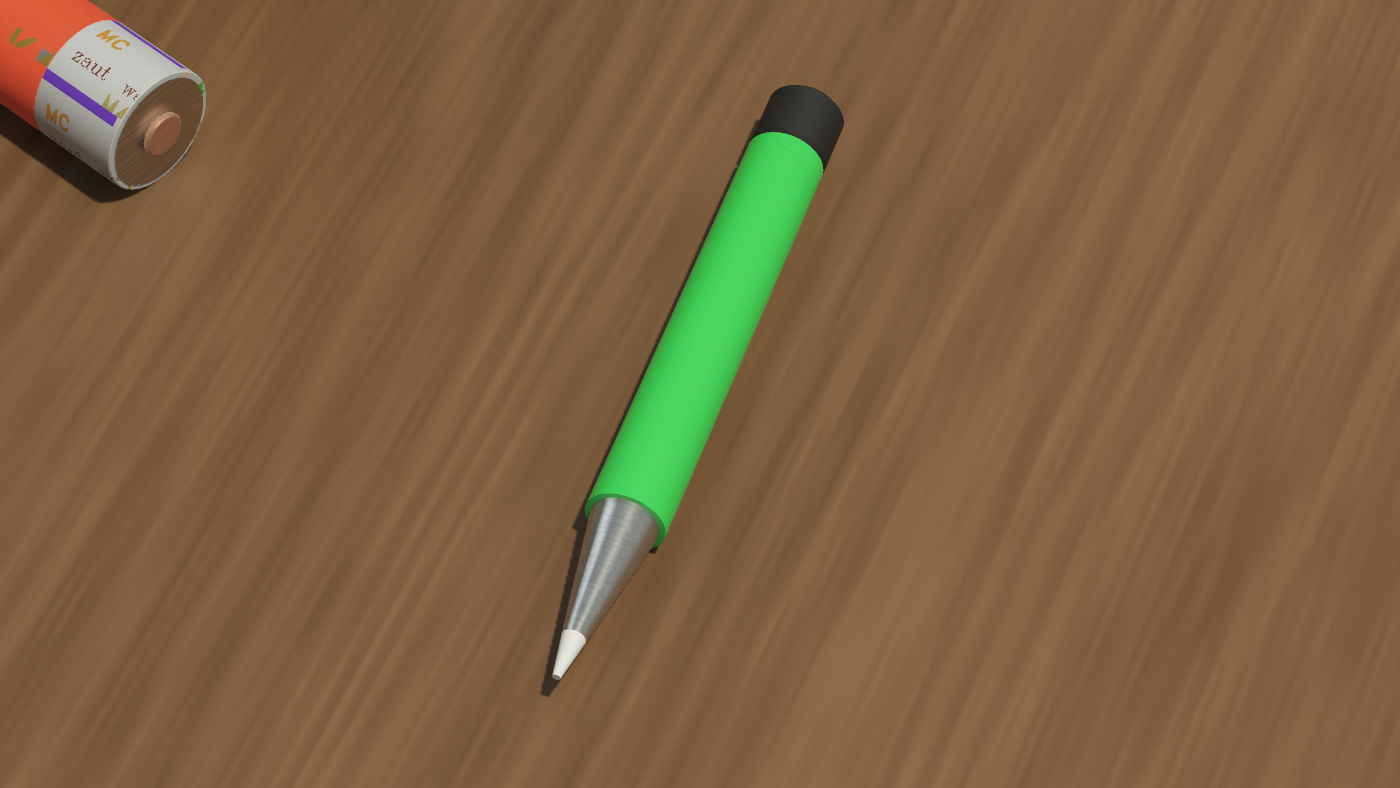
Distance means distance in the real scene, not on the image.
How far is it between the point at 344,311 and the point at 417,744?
0.264ft

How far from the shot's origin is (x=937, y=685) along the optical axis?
0.62 meters

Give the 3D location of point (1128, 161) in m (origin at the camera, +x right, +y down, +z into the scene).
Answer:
(0.067, -0.036, 0.688)

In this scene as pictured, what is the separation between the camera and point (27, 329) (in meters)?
0.67

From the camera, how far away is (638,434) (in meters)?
0.64

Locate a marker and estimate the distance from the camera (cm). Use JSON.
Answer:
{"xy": [699, 353], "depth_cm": 64.7}

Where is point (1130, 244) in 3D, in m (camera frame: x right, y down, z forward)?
(0.066, -0.023, 0.678)

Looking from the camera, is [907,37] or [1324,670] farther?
[907,37]

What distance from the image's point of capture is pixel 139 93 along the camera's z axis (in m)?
0.67

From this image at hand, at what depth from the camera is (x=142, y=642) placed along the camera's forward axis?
2.064 feet

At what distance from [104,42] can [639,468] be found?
112 millimetres

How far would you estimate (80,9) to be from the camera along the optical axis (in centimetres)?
67.9

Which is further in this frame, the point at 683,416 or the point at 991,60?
the point at 991,60

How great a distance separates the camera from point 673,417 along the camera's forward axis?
2.100 ft

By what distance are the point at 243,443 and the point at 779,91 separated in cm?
10.1

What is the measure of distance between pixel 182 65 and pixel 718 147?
0.08 m

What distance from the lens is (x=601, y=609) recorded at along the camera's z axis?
0.62 metres

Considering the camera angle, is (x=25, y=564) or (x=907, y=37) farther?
(x=907, y=37)
